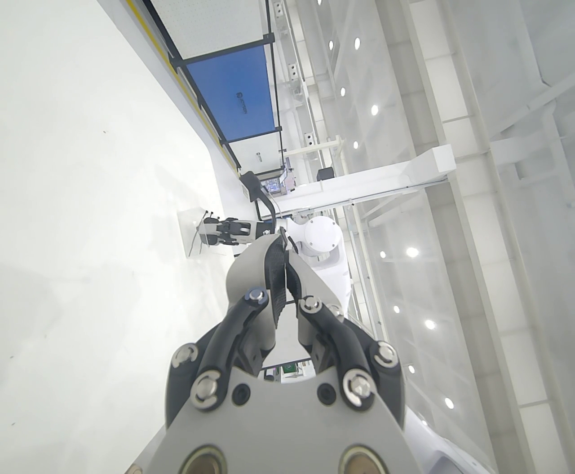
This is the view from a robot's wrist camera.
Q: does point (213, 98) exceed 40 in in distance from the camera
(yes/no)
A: Yes
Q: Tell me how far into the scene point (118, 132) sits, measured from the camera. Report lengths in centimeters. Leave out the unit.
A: 28.3
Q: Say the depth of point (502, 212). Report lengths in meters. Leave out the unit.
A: 2.126
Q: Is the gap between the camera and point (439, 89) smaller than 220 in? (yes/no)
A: Yes
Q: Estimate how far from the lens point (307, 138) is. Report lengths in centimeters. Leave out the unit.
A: 467.5
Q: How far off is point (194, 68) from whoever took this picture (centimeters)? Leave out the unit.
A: 193.9
